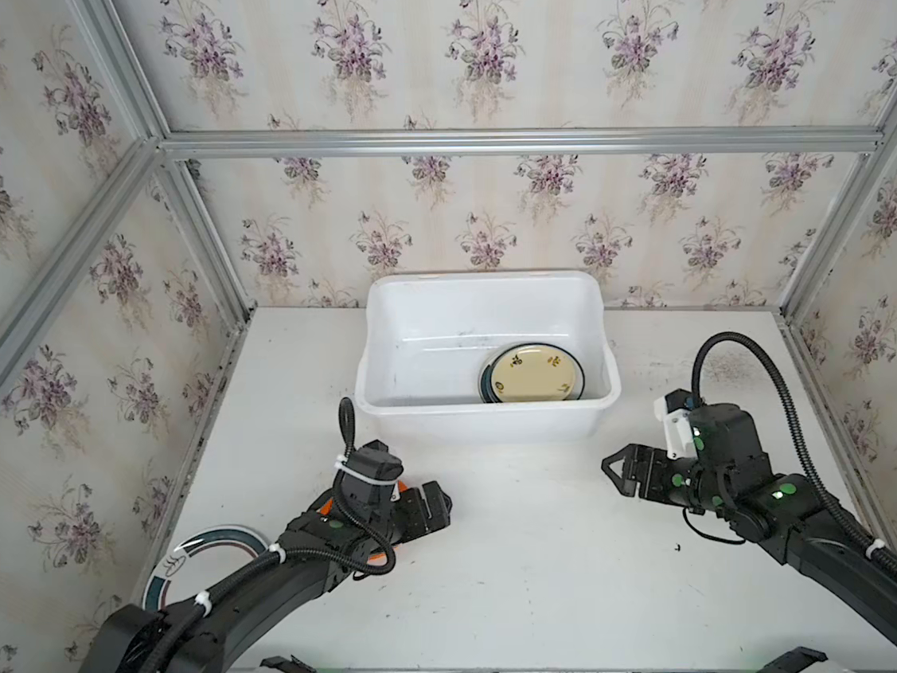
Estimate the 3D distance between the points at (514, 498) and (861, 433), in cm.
66.2
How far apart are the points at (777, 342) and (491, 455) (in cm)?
65.5
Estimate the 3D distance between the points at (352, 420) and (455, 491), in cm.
31.6
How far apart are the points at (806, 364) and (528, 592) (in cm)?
77.6
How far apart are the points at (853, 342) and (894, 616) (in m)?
0.762
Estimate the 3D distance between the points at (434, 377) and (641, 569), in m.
0.497
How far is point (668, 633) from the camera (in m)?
0.823
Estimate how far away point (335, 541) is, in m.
0.610
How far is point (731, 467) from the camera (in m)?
0.627
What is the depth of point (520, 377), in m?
1.065
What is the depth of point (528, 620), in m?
0.838
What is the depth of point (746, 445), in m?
0.623
